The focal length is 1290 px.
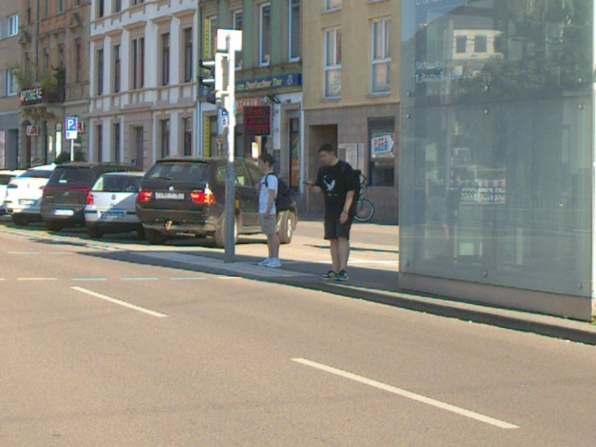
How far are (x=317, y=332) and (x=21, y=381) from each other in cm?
365

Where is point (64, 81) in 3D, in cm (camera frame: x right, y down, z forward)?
(-1227, -709, 6722)

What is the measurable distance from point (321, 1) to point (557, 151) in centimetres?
2909

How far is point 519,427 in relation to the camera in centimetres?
784

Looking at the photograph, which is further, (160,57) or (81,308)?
(160,57)

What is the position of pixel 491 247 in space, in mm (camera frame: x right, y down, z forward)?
(2094, 248, 14059)

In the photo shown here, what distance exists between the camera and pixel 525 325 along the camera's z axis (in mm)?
12747

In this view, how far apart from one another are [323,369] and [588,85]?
4502mm

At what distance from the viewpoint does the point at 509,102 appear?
1370 centimetres

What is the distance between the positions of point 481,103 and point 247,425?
7.29 m

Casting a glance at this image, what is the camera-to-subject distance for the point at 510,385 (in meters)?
9.33

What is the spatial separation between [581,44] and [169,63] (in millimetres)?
42742

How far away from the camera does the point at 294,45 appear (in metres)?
44.4

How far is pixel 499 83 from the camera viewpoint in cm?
1387

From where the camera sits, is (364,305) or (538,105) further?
(364,305)

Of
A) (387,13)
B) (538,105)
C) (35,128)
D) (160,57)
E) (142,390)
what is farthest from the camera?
(35,128)

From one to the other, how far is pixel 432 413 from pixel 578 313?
496 cm

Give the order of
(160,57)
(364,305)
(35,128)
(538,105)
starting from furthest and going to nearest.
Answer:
1. (35,128)
2. (160,57)
3. (364,305)
4. (538,105)

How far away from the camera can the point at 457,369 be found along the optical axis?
32.6ft

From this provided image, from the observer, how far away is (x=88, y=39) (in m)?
63.5

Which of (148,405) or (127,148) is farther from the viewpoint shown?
(127,148)

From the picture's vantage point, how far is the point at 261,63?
153 feet

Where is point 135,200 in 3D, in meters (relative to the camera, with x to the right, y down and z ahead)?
(-3.51, -0.46, 27.71)
